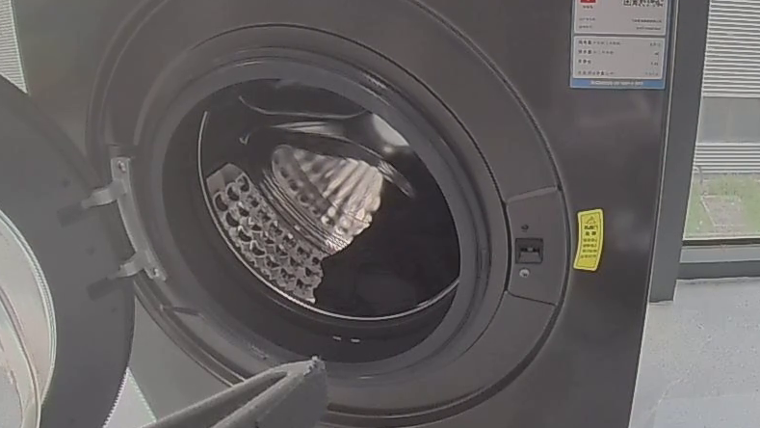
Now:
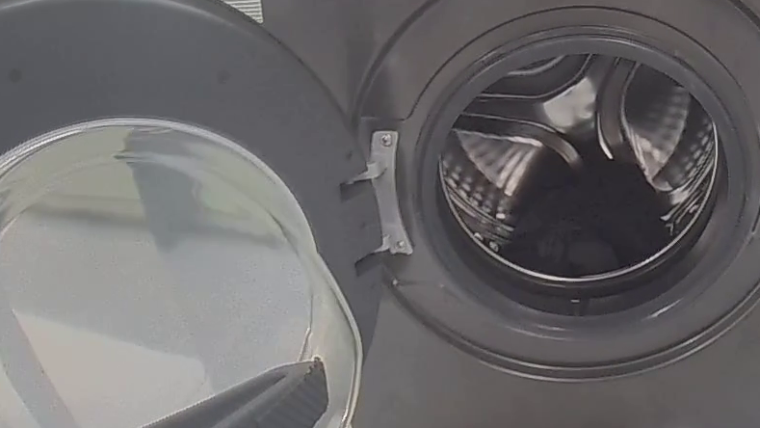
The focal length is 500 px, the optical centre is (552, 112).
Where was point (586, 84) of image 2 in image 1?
hidden
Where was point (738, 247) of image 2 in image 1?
[490, 304]
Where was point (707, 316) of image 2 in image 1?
[473, 376]
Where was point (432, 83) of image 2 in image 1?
[145, 110]
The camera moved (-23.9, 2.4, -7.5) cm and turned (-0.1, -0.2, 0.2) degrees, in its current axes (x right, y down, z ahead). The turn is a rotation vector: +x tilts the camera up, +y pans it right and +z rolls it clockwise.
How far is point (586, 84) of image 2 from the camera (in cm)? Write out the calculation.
In image 1: hidden, so can't triangulate
Depth ≈ 71.4 cm
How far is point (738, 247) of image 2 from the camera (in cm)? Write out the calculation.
In image 1: (490, 304)
Lens distortion: too large to triangulate
Depth ≈ 48.0 cm
